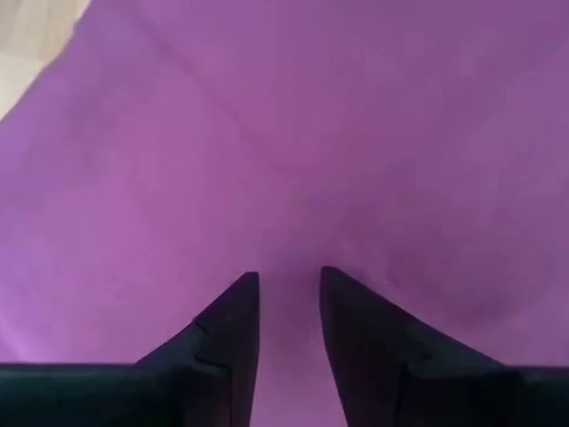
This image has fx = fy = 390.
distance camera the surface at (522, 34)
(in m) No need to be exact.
0.11 m
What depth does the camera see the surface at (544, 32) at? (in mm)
109 mm
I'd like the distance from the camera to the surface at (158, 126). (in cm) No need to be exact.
13 cm
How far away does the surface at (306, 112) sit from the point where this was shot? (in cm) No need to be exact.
12 cm
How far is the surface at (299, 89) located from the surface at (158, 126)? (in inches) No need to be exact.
2 in
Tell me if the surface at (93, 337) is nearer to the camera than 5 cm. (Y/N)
N
